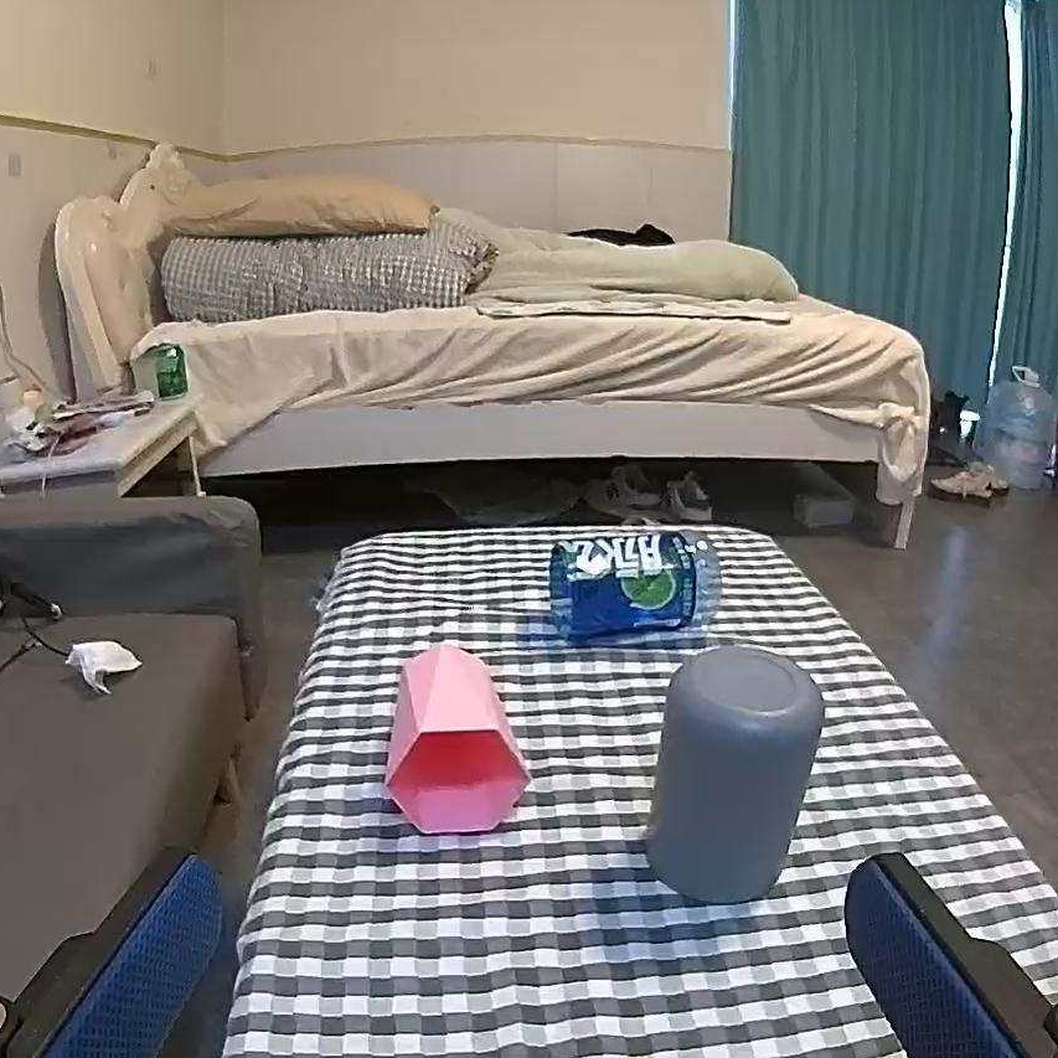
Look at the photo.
### With left and right reversed by mistake, which of the pink cup at pixel (455, 743) or the grey cup at pixel (731, 774) would be picked as 'the one on the left'?
the grey cup

### If I push the grey cup at pixel (731, 774) from its right side, will it move toward the centre or away from the centre of the photo?
toward the centre

